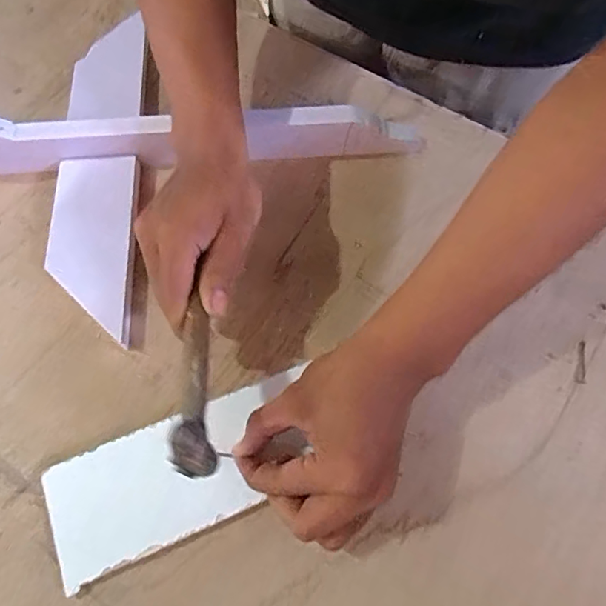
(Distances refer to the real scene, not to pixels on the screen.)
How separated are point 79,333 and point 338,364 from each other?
0.212m

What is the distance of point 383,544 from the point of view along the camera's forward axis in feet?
1.211

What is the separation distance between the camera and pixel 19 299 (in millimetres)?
412

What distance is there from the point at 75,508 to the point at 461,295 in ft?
0.956

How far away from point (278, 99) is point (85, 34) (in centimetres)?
23.8

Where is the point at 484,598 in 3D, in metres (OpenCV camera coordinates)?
(0.108, 0.179, 0.365)

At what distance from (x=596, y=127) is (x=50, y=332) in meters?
0.410

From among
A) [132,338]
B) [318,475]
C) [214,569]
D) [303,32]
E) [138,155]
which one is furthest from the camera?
[303,32]

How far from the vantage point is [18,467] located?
36.7 cm

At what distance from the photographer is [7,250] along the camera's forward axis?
16.70 inches

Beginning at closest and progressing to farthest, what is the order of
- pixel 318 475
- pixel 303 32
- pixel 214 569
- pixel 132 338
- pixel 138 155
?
1. pixel 318 475
2. pixel 214 569
3. pixel 132 338
4. pixel 138 155
5. pixel 303 32

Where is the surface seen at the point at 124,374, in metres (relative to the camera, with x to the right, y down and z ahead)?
(-0.141, 0.054, 0.393)

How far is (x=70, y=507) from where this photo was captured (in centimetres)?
35.3

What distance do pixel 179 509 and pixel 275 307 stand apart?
161 millimetres

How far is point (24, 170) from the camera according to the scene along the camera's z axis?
1.459 feet

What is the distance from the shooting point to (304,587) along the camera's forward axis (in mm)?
357

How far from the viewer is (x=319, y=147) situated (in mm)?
452

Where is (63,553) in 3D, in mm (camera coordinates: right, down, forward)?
(-161, 164, 346)

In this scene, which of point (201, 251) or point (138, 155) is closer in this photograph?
point (201, 251)

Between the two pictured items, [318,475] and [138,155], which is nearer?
[318,475]

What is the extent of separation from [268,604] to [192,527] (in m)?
0.065

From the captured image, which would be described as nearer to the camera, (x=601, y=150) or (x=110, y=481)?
(x=601, y=150)

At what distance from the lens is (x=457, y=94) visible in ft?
1.781
